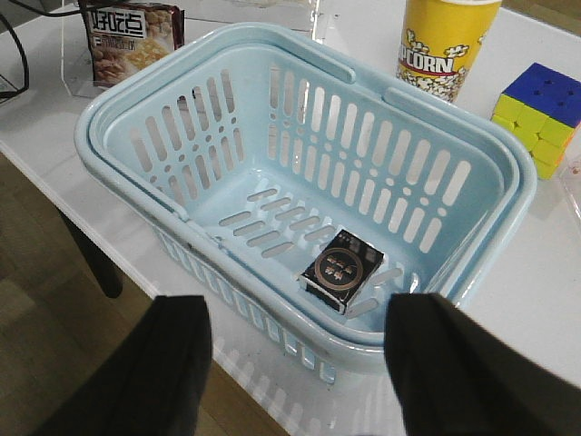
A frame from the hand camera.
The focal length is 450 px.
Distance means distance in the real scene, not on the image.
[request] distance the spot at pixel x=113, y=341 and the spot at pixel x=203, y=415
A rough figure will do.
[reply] approx. 13 inches
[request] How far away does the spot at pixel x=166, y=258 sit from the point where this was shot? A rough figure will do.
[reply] approx. 19 inches
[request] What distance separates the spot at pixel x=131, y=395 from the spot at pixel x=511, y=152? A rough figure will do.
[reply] approx. 13 inches
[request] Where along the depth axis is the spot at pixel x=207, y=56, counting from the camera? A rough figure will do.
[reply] approx. 17 inches
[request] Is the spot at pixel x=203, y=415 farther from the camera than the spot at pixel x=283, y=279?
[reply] yes
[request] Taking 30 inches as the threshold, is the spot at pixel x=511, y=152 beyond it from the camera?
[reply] no
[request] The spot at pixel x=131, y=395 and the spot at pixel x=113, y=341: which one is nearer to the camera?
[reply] the spot at pixel x=131, y=395
